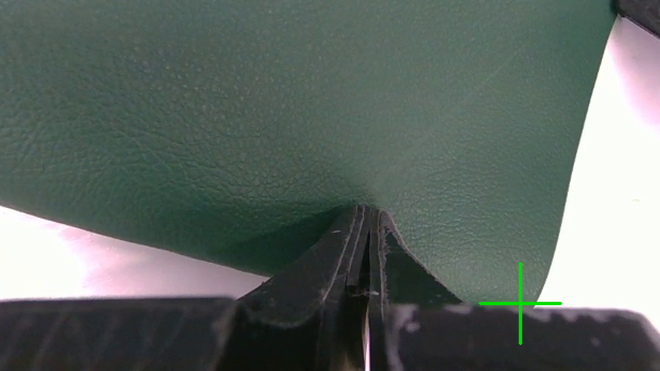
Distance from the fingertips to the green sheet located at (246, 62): 6.0 centimetres.
